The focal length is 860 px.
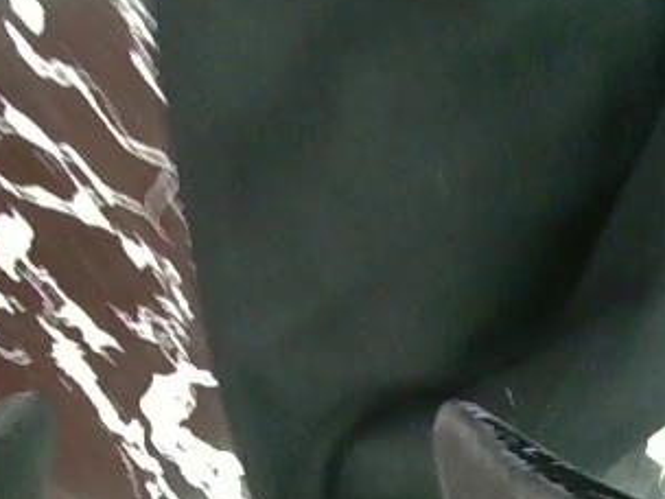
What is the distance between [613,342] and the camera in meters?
0.224

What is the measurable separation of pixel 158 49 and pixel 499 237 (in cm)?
11.1

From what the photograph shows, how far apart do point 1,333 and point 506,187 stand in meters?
0.188

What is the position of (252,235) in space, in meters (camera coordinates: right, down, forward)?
(-0.025, -0.004, 0.260)

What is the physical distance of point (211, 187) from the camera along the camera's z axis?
0.259 m

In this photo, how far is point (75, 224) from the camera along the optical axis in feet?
0.912

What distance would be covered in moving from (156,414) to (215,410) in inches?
0.93

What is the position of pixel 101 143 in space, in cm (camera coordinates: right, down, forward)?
(-7.3, -3.3, 26.5)

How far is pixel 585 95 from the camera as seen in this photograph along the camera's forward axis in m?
0.220

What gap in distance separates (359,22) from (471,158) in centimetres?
4.6

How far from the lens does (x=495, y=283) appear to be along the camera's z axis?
0.245 metres

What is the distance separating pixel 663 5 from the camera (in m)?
0.209

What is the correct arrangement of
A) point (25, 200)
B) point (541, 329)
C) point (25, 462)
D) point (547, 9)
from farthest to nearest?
point (25, 200)
point (541, 329)
point (547, 9)
point (25, 462)

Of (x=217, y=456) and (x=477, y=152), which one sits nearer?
(x=477, y=152)

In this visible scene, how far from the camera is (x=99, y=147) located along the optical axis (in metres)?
0.266

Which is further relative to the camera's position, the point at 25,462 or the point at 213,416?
the point at 213,416

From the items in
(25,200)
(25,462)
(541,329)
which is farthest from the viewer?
(25,200)

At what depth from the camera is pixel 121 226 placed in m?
0.273

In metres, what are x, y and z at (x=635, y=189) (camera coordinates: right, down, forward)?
(0.074, -0.014, 0.218)

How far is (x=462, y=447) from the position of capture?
5.35 inches

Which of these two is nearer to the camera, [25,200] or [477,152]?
[477,152]

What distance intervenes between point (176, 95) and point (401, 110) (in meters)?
0.068
